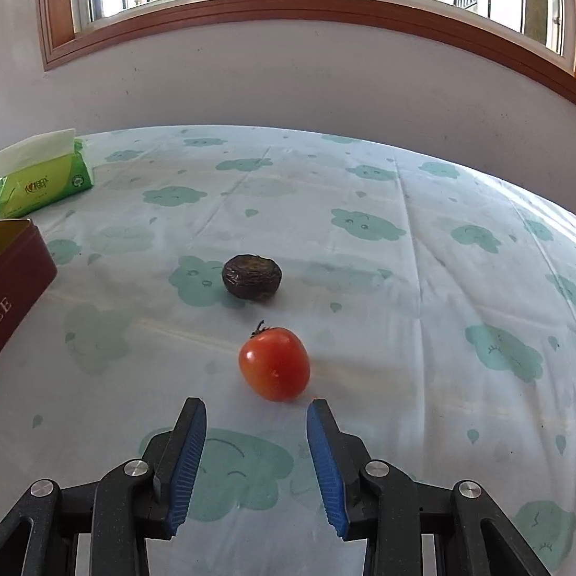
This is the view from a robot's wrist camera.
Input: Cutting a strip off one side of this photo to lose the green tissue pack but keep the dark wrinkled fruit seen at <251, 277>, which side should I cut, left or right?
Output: Left
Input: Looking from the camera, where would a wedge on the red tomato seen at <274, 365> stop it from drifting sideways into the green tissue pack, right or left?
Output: Left
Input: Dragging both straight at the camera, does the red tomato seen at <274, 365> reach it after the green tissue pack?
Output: No
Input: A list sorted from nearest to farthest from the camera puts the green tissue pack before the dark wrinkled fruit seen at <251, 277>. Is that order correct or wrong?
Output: Wrong
